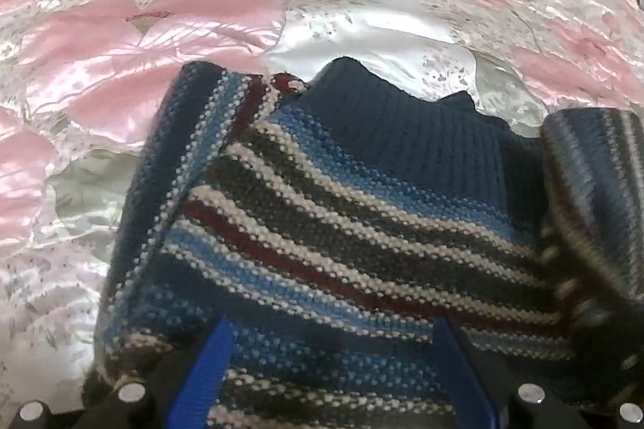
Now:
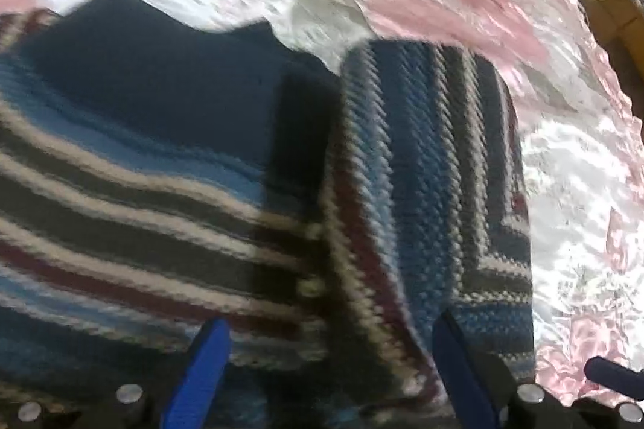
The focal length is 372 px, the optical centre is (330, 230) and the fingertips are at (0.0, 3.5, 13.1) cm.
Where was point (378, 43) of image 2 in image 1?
[567, 112]
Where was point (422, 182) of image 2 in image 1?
[615, 216]
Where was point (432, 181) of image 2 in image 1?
[619, 215]
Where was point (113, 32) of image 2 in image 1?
[364, 101]
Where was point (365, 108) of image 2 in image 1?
[573, 165]
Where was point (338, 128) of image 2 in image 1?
[556, 180]
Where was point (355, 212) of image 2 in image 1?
[581, 242]
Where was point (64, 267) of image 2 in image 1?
[379, 293]
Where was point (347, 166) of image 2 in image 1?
[569, 208]
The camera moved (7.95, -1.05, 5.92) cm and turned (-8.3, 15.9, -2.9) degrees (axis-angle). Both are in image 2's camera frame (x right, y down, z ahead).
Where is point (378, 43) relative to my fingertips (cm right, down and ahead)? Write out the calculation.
Match in image 1: (567, 112)
Lens distortion: too large to triangulate
Depth by eye ~ 17.0 cm
Right of the camera ~ 2.4 cm
Down from the camera ~ -9.5 cm
From the fingertips = (right, down, depth) - fingertips = (2.4, -9.5, 17.0) - (0.0, 3.5, 13.1) = (2.4, -13.0, 3.9) cm
Between the fingers? no
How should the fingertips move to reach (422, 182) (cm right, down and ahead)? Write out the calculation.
Match in image 1: (615, 216)
Lens distortion: too large to triangulate
Depth by eye ~ 15.6 cm
Right of the camera ~ 4.0 cm
Down from the camera ~ -2.1 cm
From the fingertips = (right, down, depth) - fingertips = (4.0, -2.1, 15.6) - (0.0, 3.5, 13.1) = (4.0, -5.6, 2.5) cm
Between the fingers? no
